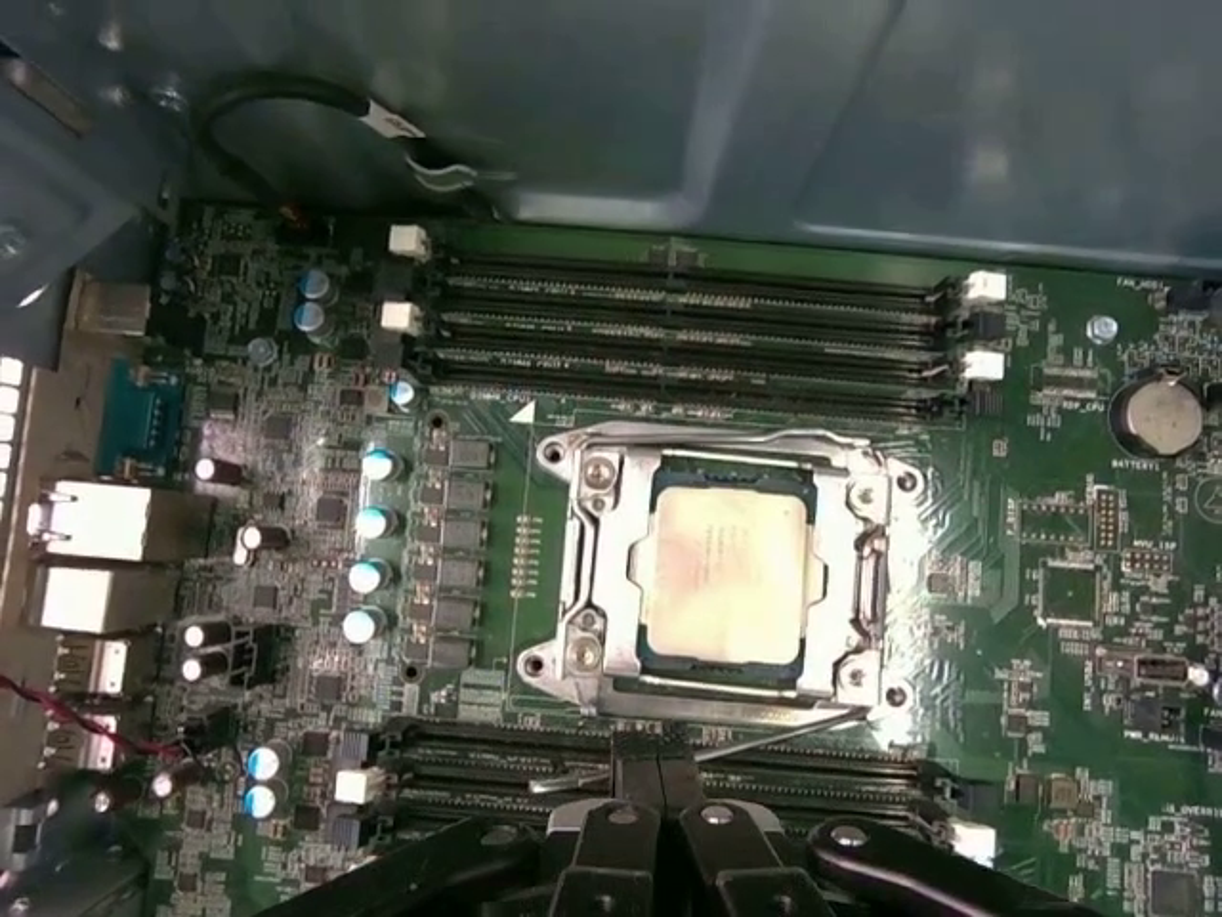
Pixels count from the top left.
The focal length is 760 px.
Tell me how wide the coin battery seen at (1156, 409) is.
Around 25 mm
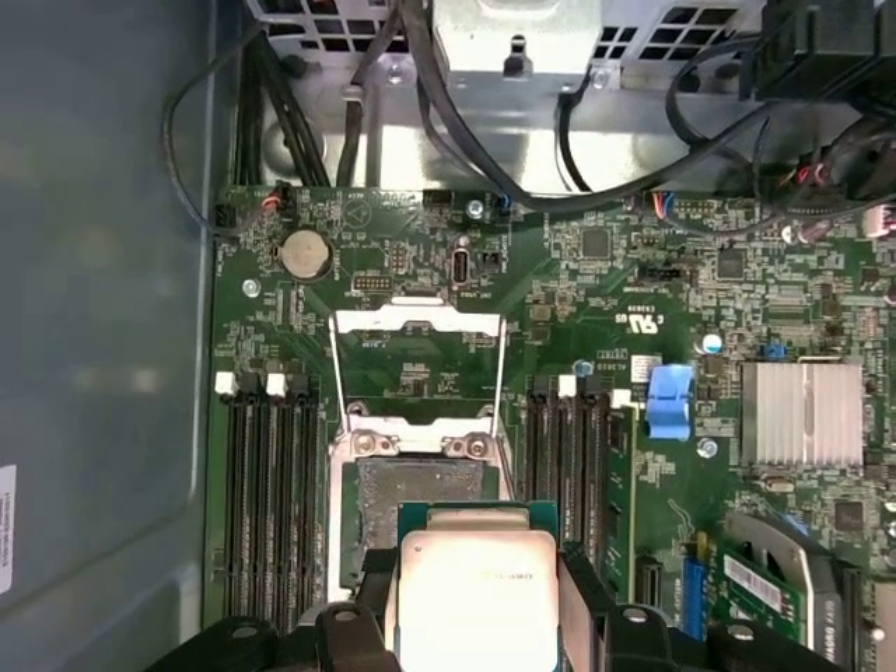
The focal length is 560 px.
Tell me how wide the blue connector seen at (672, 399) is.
Around 17 mm
